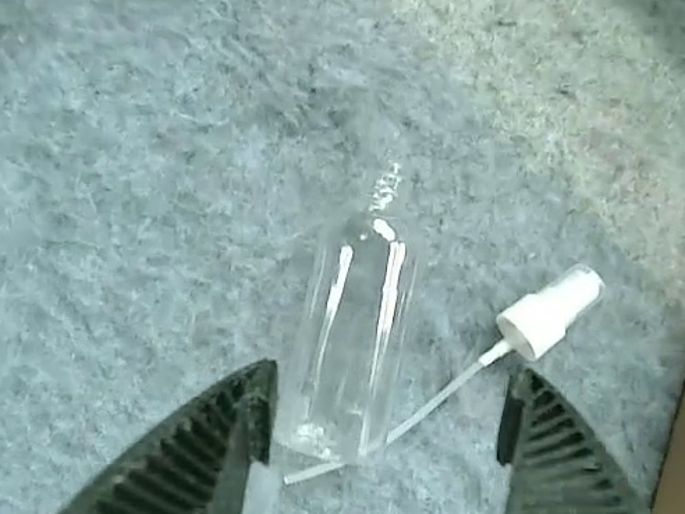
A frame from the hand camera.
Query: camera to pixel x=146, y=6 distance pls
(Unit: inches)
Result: 10.2in.
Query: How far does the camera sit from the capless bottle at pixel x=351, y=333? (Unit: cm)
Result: Somewhere near 25.5cm.
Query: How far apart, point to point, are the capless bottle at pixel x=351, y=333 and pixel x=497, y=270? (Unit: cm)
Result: ~6.8cm
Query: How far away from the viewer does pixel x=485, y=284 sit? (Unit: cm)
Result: 26.5cm from the camera.
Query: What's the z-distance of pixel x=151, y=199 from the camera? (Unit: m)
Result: I'd estimate 0.250m.
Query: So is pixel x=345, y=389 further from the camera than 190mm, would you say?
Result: yes
